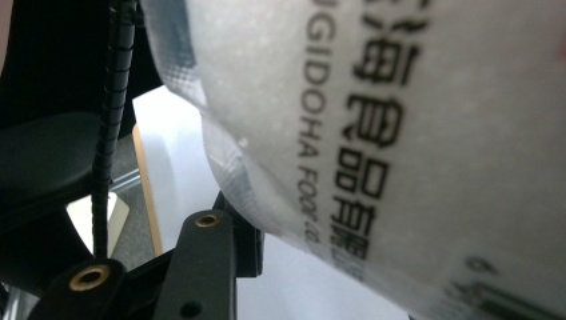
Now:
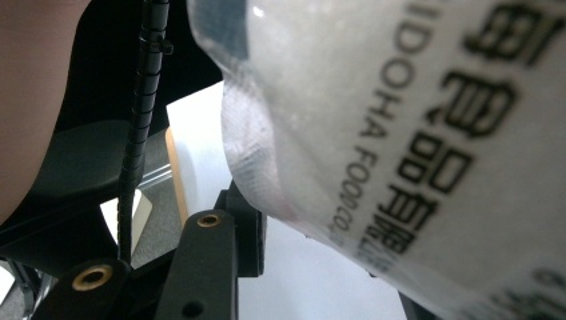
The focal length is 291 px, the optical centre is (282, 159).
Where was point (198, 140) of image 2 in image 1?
[167, 136]
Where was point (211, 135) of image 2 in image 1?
[182, 130]
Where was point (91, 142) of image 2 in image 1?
[41, 140]
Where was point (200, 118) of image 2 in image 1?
[170, 112]
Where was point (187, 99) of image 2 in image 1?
[155, 94]
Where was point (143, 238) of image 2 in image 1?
[120, 242]
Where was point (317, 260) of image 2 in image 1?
[296, 260]
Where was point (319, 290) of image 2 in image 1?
[300, 292]
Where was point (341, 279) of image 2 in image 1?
[322, 279]
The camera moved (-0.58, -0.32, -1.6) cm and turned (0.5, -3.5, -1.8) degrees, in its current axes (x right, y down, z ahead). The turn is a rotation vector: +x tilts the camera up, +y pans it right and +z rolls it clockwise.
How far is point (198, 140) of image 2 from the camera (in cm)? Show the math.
Match in image 1: (167, 136)
Lens distortion: small
Without the rotation = (167, 136) rotated by (-0.5, 3.5, 1.8) degrees = (188, 136)
Shift in x = 188 − 198 = -10 px
Pixels from centre = 188 − 282 = -94 px
Depth = (focal length × move right − pixels from centre × move ahead) / shift = (291 × (-0.58) − (-94) × (-1.6)) / (-10) = (-168.78 − 150.4) / (-10) = -319.18 / (-10) = 31.9 cm
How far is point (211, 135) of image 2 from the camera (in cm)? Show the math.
Match in image 1: (182, 130)
Lens distortion: small
Without the rotation = (182, 130) rotated by (-0.5, 3.5, 1.8) degrees = (202, 130)
Shift in x = 202 − 211 = -9 px, too small to triangulate
Estimated depth ≈ 31.2 cm
